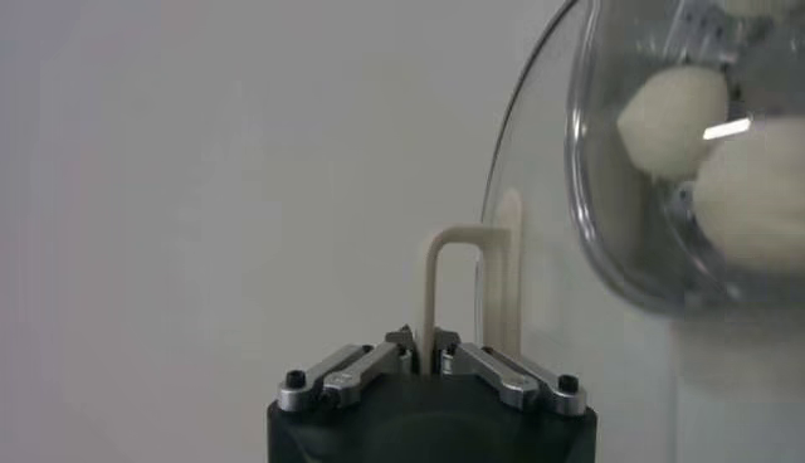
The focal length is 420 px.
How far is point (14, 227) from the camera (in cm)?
56.2
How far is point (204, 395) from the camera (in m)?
0.532
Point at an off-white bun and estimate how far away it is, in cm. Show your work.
Pixel: (681, 102)
Endpoints: (634, 96), (702, 133)
Apparent size = √((702 - 634)² + (133 - 96)²) = 77 px
True size ≈ 5.3 cm
Depth = focal length · true size / apparent size = 420 · 5.3 / 77 = 28.9 cm
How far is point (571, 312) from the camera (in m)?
0.523
